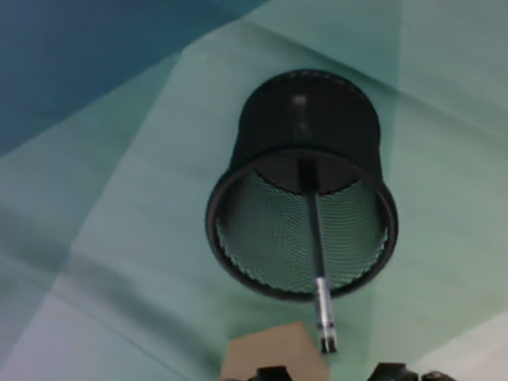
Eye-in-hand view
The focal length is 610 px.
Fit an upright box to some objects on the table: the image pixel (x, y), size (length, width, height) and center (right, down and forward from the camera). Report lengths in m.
black mesh pen holder: [303, 189], [0.086, 0.086, 0.096], [0.028, -0.006, 0.324] m

